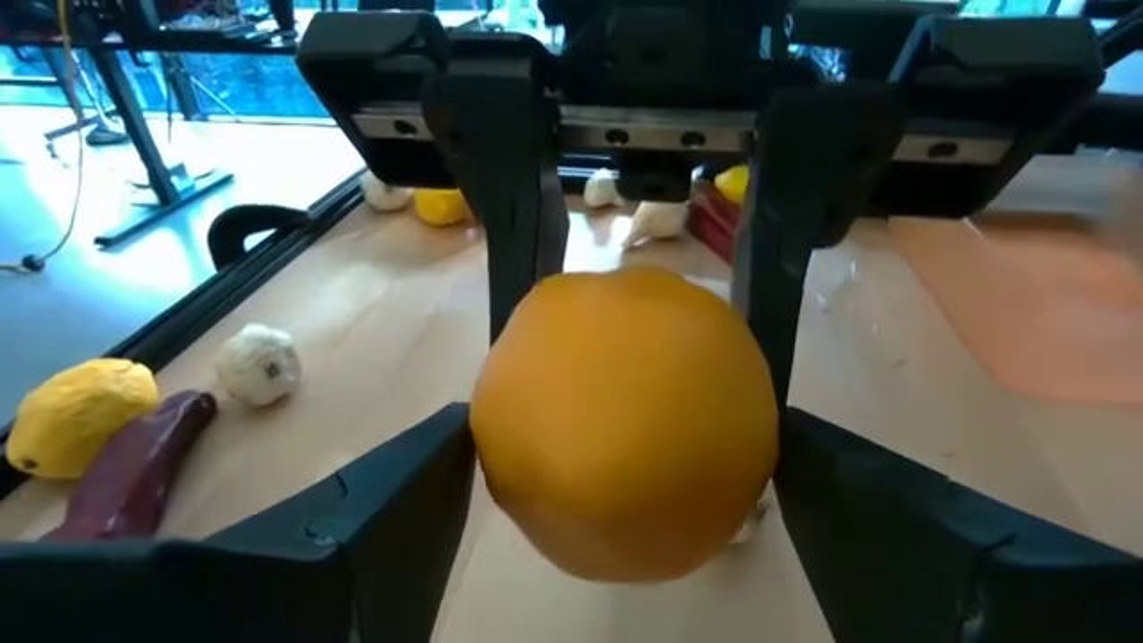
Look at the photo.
Report the depth value at the orange fruit at <625, 413>. I need it in centimetres. Format: JSON Answer: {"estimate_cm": 8.7}
What gripper opening do I need for the orange fruit at <625, 413> (centimetres)? Format: JSON Answer: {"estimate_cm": 5.1}
Find the distance between the orange fruit at <625, 413> and the whitish garlic bulb at <256, 359>. I need it in centimetres. Format: JSON Answer: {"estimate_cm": 30.1}
